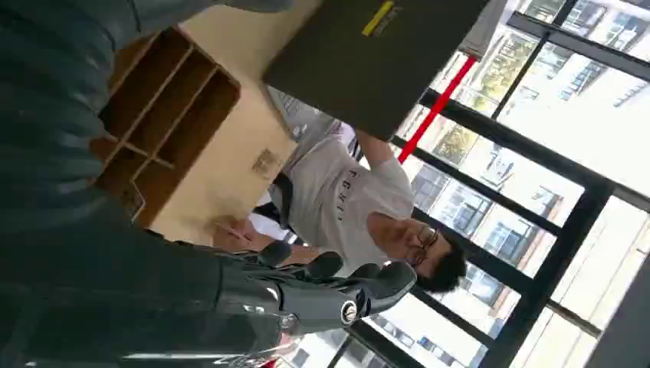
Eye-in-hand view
What's the distance between the spot at pixel (372, 211) and the person located at (345, 199)?

Roughly 9.0 centimeters.

59 centimeters: is the person located at (345, 199) farther than that from the camera? Yes or no?

Yes.

Tell me which of the spot at pixel (413, 96) and the spot at pixel (377, 211) is more distant from the lens.

The spot at pixel (377, 211).

Along the viewing direction, how far away is the spot at pixel (362, 241)?

Roughly 96.1 centimeters.

What's the depth to the spot at pixel (324, 162)?

Roughly 104.3 centimeters.

please estimate depth for the spot at pixel (422, 239)

Roughly 88.5 centimeters.

